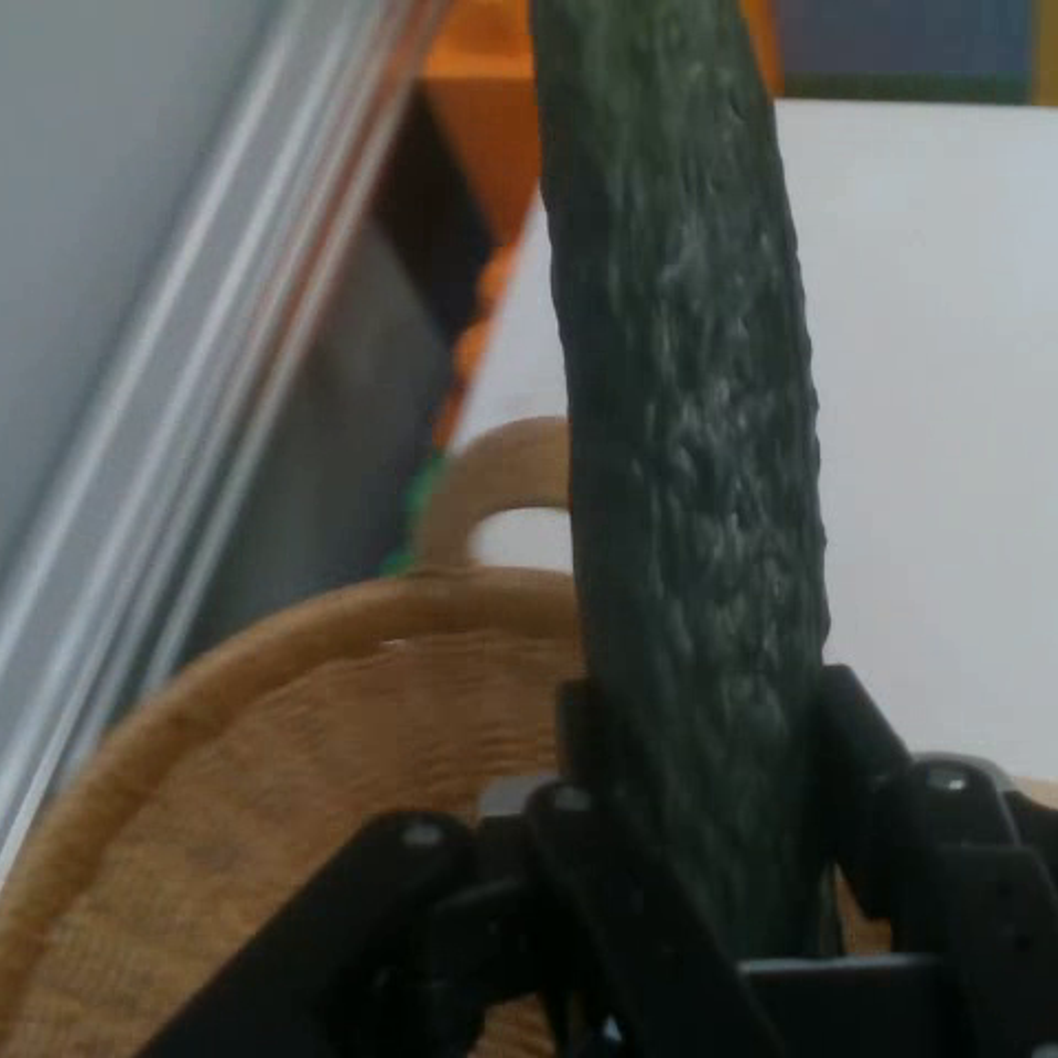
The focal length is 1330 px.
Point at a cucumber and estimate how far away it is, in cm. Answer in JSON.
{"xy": [675, 270], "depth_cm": 15.5}
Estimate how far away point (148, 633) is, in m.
0.575
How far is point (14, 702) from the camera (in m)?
0.529
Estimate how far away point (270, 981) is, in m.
0.109
